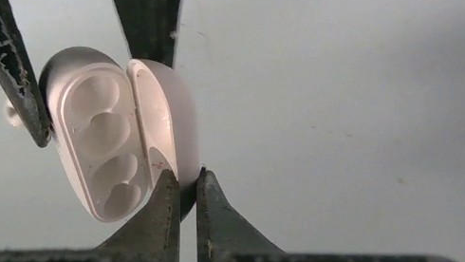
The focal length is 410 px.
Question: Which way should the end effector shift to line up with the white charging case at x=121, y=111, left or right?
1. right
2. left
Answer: 2

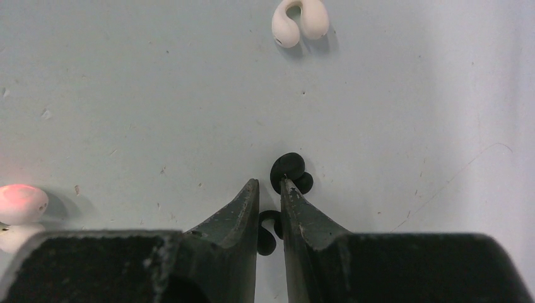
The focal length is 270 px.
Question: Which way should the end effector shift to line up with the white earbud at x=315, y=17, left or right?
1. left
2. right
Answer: 2

